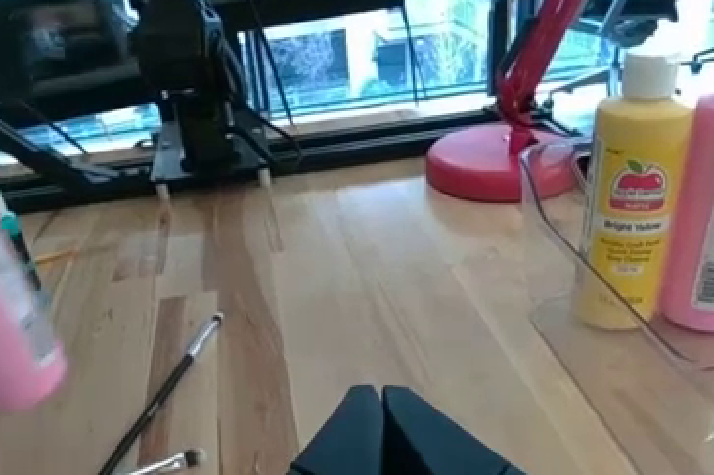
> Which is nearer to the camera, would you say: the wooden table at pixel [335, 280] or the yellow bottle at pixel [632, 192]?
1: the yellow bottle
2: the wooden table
1
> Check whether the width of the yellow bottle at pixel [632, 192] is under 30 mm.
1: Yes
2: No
2
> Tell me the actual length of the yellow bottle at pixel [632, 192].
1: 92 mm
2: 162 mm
2
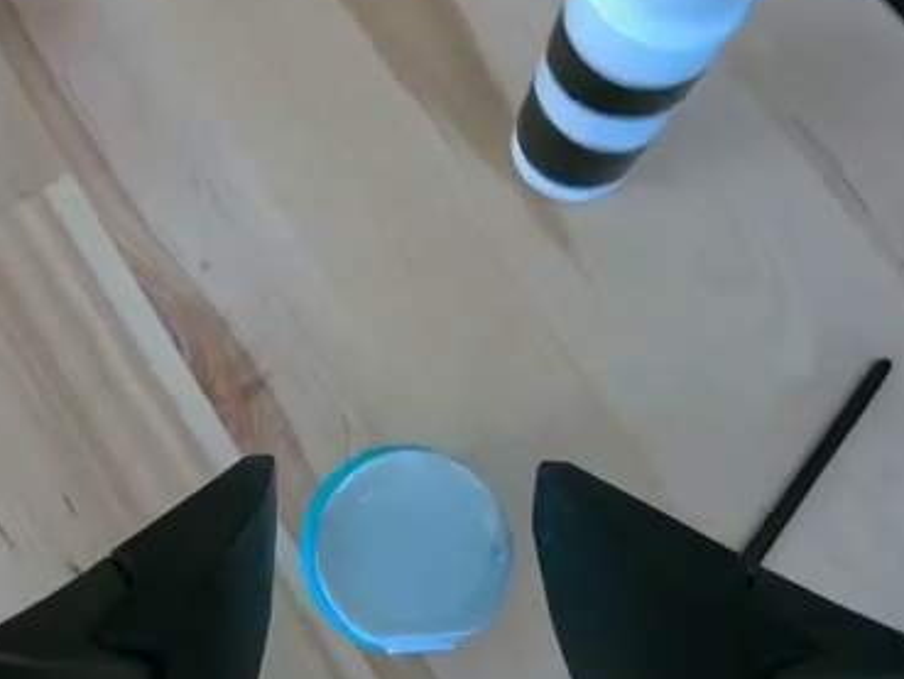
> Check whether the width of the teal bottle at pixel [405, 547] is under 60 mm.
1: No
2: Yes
2
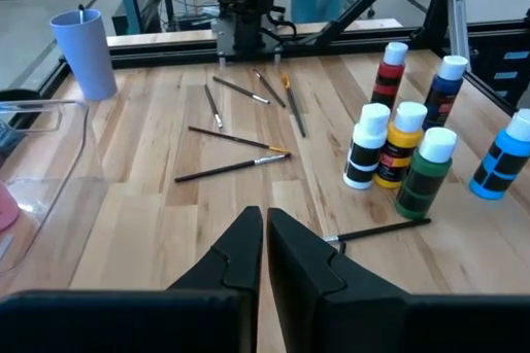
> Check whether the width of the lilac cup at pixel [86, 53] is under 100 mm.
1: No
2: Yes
2
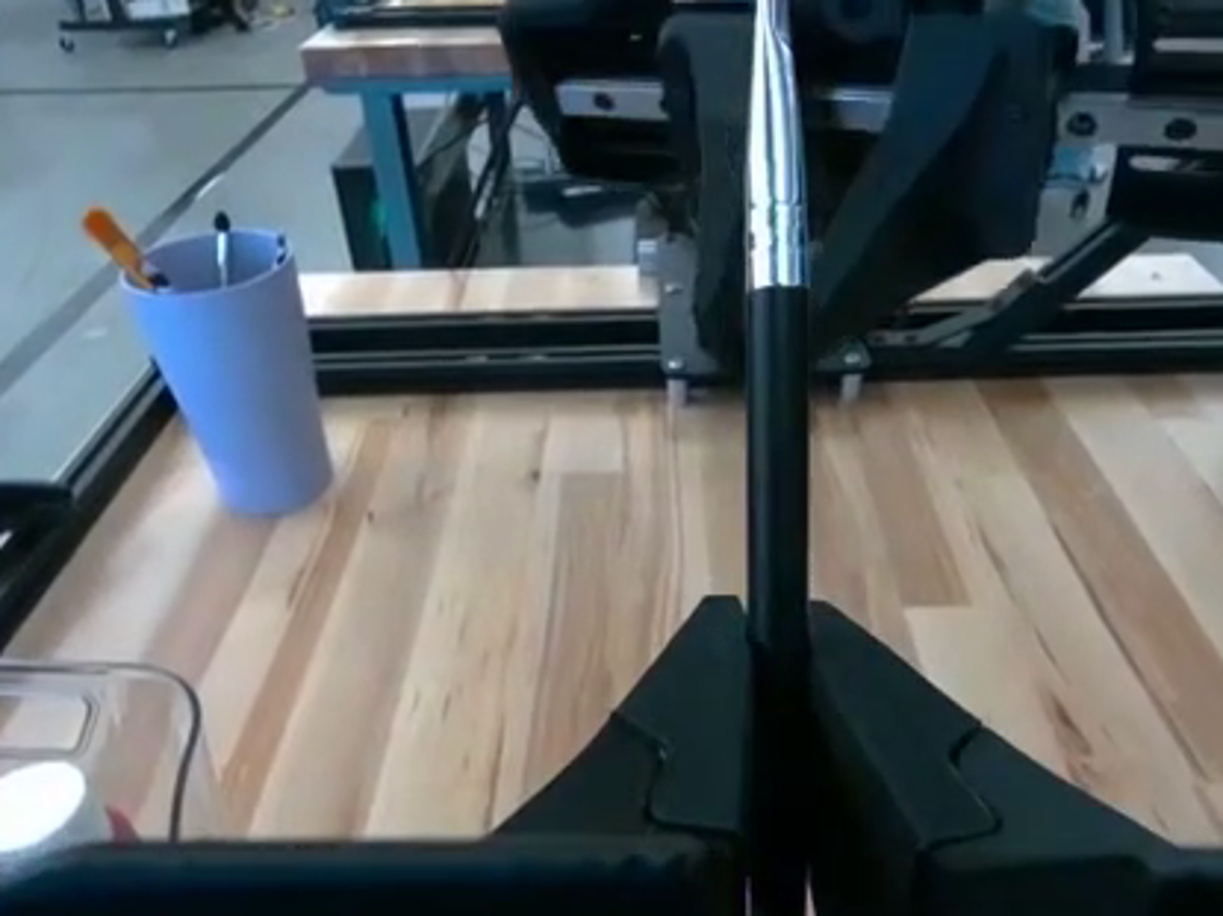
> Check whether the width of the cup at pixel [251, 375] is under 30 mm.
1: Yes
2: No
2
